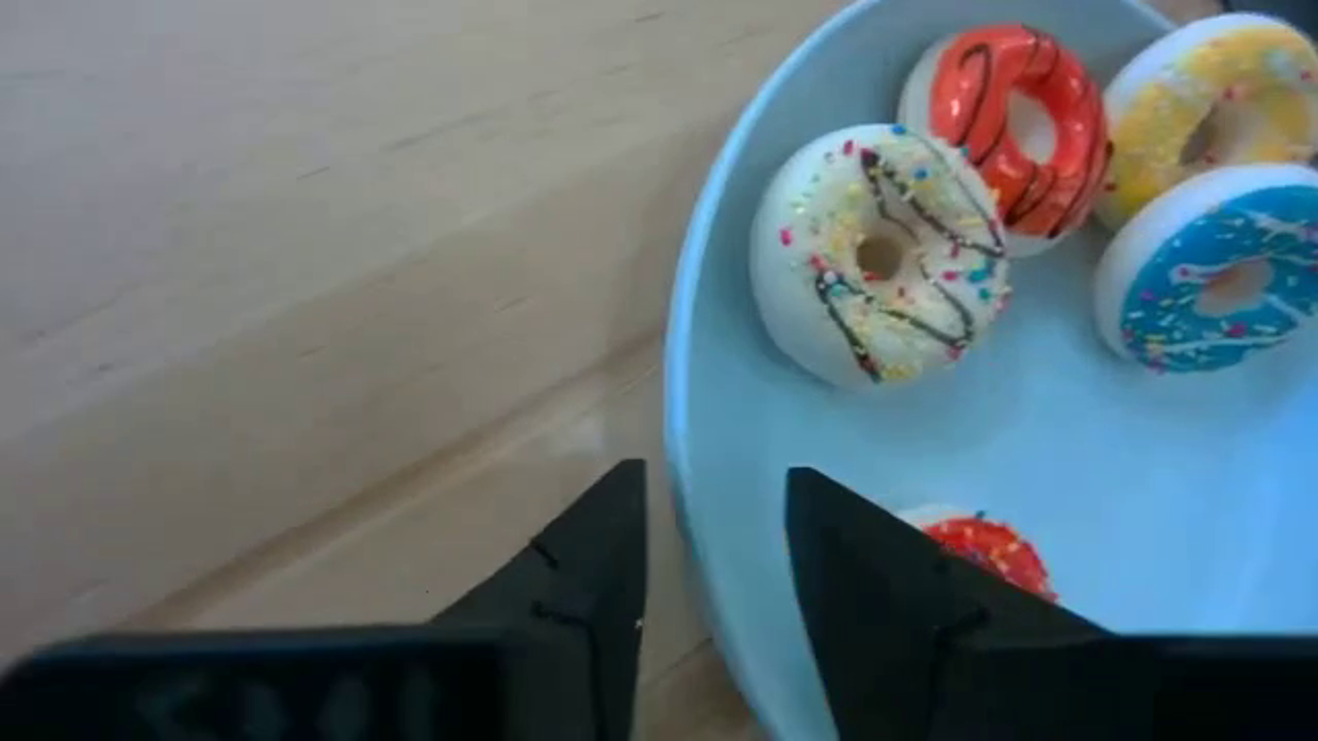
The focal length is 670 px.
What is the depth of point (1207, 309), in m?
0.144
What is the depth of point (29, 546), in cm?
9.3
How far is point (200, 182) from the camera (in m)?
0.103
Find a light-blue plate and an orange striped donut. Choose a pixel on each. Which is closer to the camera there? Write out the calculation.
Light-blue plate: at (1146, 470), depth ≈ 16.0 cm
Orange striped donut: at (995, 60), depth ≈ 12.8 cm
Comparison: 12.8 < 16.0
Closer to the camera: orange striped donut
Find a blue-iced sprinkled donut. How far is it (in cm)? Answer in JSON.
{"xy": [1205, 285], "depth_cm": 14.0}
